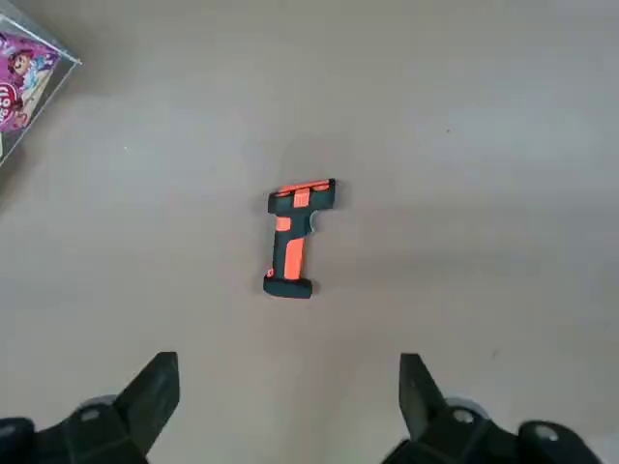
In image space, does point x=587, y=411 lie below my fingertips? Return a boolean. true
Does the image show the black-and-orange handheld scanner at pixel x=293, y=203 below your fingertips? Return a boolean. false
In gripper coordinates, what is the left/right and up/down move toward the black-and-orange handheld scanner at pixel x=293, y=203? left 2.5 centimetres and up 4.9 centimetres
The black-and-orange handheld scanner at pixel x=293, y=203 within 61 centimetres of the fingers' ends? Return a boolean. true
